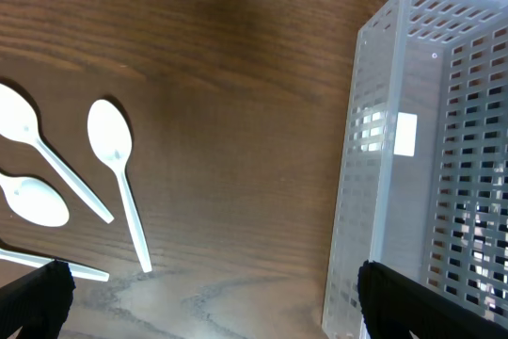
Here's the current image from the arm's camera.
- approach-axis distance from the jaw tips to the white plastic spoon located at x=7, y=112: 0.204 m
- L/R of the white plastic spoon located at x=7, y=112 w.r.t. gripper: left
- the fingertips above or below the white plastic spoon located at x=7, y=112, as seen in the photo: below
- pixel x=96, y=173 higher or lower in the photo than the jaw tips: higher
